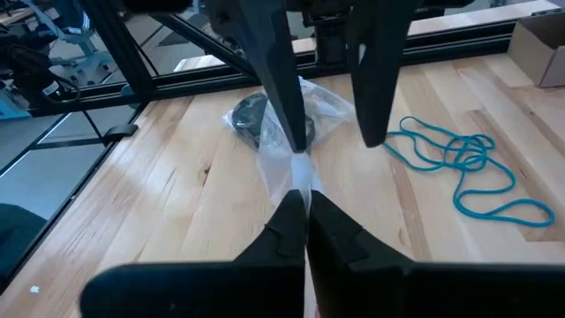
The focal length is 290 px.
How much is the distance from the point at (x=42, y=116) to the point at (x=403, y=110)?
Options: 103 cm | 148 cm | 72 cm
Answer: 72 cm
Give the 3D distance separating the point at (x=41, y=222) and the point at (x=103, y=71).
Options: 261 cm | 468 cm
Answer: 261 cm
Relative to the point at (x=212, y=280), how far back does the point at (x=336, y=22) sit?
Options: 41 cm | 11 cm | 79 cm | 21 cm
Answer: 41 cm
